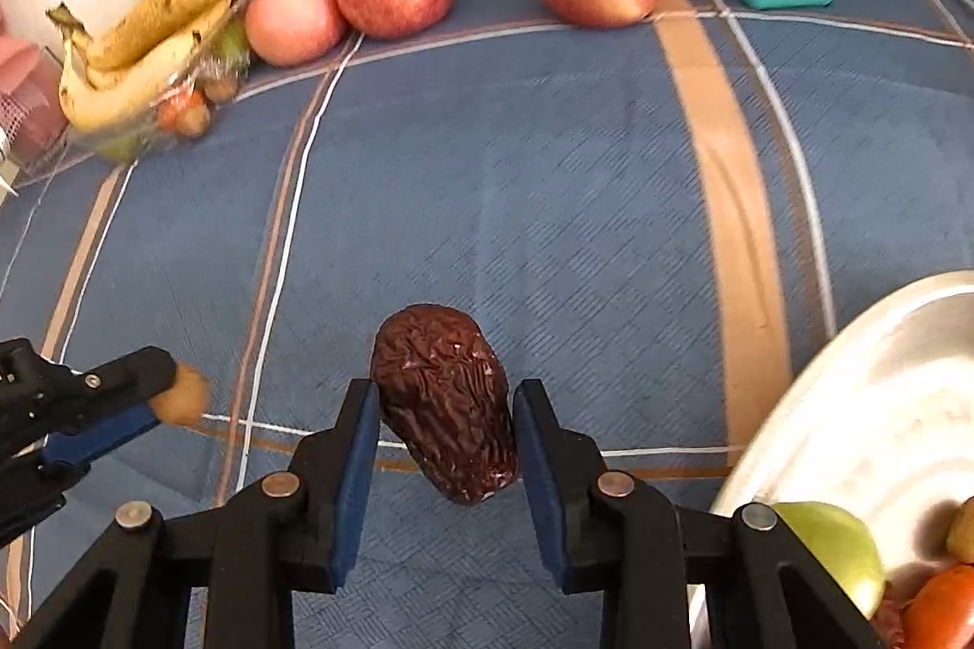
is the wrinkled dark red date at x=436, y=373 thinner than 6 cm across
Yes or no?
Yes

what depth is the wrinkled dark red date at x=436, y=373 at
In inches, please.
About 5 in from the camera.

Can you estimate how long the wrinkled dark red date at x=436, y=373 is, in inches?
Looks like 2 in.

